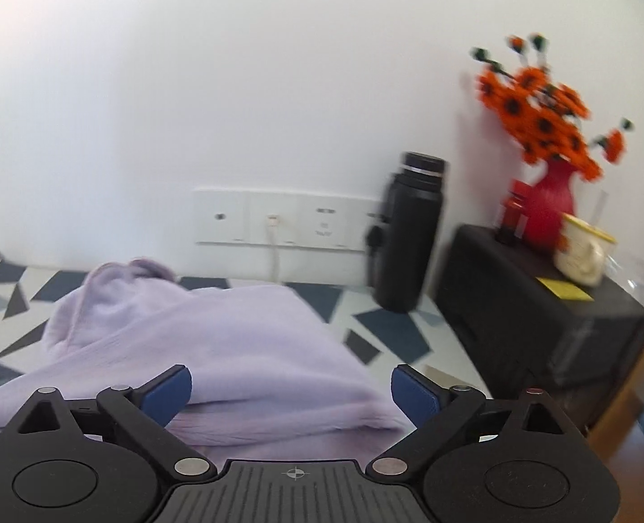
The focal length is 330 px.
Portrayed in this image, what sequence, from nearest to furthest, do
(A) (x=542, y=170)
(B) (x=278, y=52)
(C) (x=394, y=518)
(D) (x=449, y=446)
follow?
(C) (x=394, y=518) < (D) (x=449, y=446) < (B) (x=278, y=52) < (A) (x=542, y=170)

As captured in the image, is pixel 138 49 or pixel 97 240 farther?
pixel 97 240

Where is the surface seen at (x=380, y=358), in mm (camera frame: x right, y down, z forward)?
(79, 128, 434)

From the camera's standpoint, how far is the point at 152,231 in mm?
535

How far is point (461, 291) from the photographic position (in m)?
0.53

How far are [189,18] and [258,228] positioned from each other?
0.38 meters

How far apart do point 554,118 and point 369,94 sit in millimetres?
291

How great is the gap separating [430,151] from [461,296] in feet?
0.82

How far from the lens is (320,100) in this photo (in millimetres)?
487

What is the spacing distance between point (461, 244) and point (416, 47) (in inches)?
13.31

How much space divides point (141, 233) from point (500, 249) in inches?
23.27

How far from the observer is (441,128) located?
20.66 inches

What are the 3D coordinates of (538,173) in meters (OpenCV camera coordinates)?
(0.436, -0.183, 0.560)

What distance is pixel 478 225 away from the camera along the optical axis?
0.56 meters

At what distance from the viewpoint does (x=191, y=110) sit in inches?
18.39

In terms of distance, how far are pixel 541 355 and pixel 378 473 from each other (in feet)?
1.27

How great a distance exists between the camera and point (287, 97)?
48.0cm

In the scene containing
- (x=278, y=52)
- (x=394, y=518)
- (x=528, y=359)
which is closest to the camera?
(x=394, y=518)

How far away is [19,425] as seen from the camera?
1.96 inches

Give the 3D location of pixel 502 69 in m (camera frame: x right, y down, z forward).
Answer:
(0.324, -0.343, 0.466)

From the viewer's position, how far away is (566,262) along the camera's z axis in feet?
1.33

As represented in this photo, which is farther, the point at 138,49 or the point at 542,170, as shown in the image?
the point at 542,170
